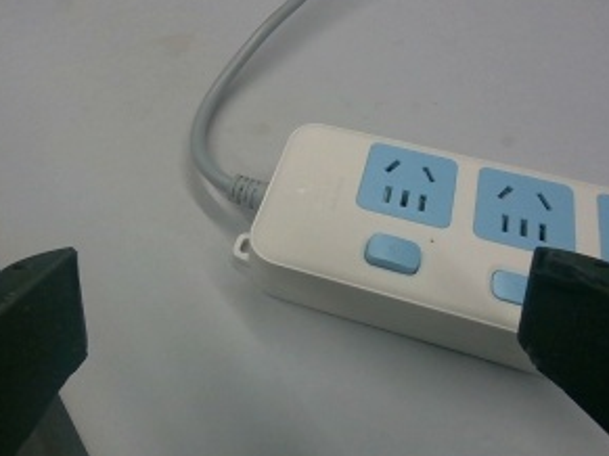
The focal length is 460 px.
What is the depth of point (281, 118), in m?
0.237
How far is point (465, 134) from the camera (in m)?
0.228
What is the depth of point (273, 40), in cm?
27.4
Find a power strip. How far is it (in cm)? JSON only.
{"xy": [400, 226], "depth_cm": 16.3}
